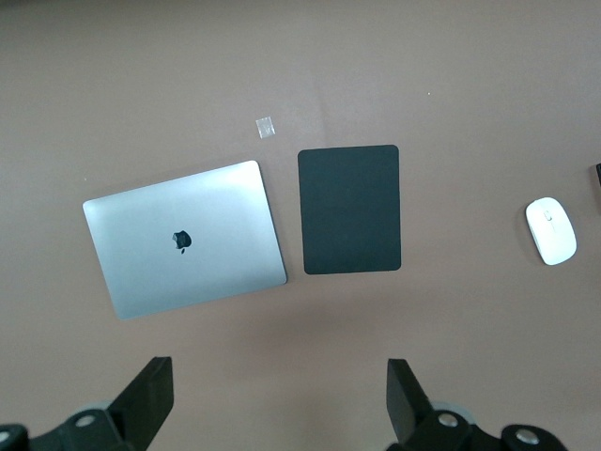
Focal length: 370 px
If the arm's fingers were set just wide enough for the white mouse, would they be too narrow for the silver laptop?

yes

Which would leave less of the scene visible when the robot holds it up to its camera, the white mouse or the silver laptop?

the silver laptop

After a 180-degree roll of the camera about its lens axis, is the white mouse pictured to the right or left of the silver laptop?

left

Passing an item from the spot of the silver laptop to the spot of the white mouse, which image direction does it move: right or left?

right

